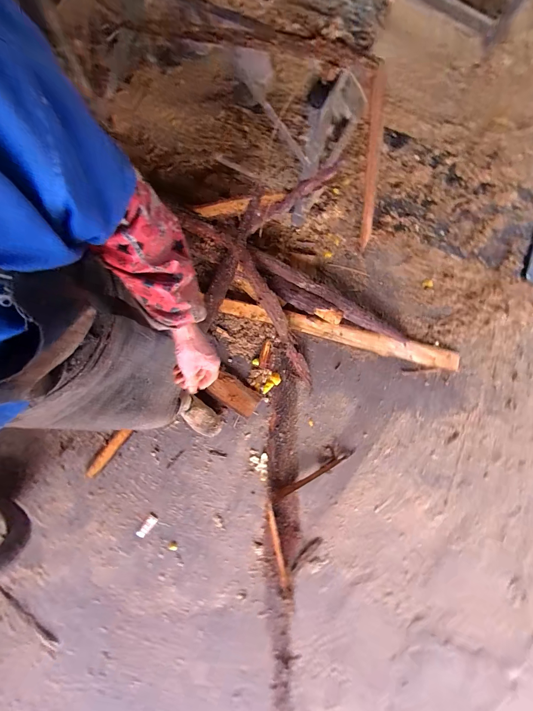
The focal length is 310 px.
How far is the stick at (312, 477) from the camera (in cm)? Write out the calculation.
Endpoints: (274, 502), (347, 450)
Actual span ≈ 35.9 cm
Apparent span = √((347 - 274)² + (502 - 450)²) = 90 px
Depth = focal length · actual span / apparent span = 310 · 35.9 / 90 = 123.7 cm
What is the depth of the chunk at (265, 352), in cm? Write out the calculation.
Endpoints: (268, 339), (262, 369)
Actual span ≈ 13.1 cm
Apparent span = √((268 - 262)² + (369 - 339)²) = 31 px
Depth = focal length · actual span / apparent span = 310 · 13.1 / 31 = 131.0 cm
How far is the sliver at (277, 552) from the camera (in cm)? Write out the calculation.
Endpoints: (268, 502), (286, 591)
Actual span ≈ 35.5 cm
Apparent span = √((286 - 268)² + (591 - 502)²) = 91 px
Depth = focal length · actual span / apparent span = 310 · 35.5 / 91 = 120.9 cm
